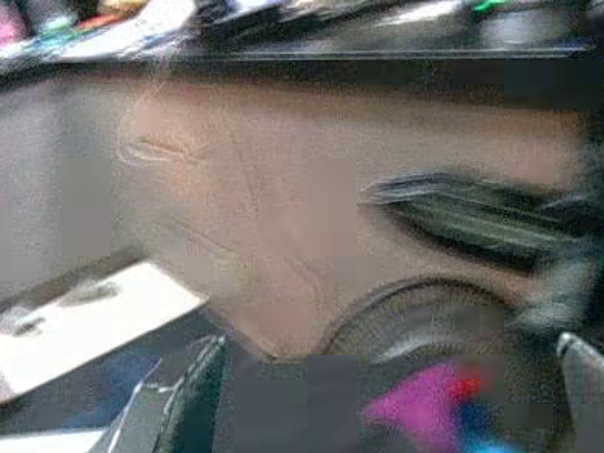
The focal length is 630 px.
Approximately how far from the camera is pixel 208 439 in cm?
9.5

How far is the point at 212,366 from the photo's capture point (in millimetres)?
101

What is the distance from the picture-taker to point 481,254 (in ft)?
0.719

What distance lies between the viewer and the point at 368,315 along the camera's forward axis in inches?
28.65

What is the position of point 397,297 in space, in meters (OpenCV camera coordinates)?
(0.111, 0.083, 0.724)

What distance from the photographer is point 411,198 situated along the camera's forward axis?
229 mm

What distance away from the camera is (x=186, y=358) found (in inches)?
3.83

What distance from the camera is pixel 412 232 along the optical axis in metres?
0.234

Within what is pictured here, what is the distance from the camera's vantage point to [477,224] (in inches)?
8.51

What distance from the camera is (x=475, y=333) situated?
2.408 ft
